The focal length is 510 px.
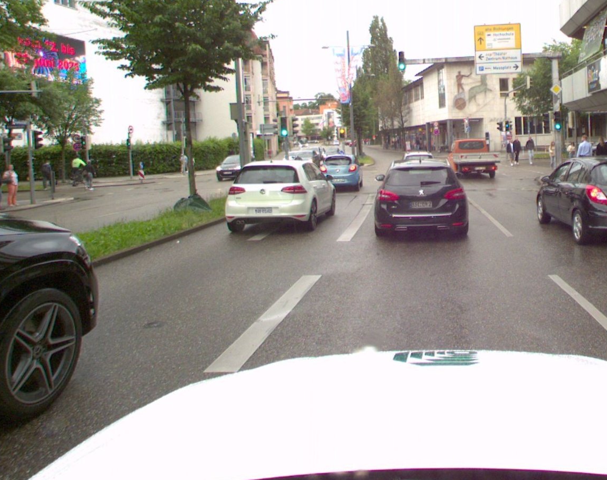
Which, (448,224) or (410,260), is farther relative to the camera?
(448,224)

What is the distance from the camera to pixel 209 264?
26.7ft

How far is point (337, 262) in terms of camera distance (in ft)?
25.1

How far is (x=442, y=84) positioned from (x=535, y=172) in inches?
1192

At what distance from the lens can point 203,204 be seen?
45.6 feet

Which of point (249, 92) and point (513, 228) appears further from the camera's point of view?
point (249, 92)

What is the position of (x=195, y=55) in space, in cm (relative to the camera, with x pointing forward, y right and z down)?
(1204, -237, -413)

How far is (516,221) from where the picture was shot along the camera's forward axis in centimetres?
1046

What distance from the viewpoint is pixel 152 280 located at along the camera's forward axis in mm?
7251

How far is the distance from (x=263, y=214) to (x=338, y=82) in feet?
118

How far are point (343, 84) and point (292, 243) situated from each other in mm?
36598

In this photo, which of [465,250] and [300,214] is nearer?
[465,250]

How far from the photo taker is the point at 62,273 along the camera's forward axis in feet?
13.2

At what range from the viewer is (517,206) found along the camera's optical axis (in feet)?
43.4

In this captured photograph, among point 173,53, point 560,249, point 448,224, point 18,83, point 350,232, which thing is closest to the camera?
point 560,249

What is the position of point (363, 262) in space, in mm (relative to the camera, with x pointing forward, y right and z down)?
(7641, 910, 320)

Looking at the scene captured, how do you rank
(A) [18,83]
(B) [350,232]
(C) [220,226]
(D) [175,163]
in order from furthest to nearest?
(D) [175,163] → (A) [18,83] → (C) [220,226] → (B) [350,232]

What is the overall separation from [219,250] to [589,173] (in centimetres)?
614

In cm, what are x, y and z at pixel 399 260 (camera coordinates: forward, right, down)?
(756, 143, 31)

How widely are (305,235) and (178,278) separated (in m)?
3.52

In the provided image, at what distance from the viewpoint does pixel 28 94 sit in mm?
34862

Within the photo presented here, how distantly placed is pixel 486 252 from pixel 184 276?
4290 millimetres

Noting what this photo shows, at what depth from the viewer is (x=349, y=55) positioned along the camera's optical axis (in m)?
43.9
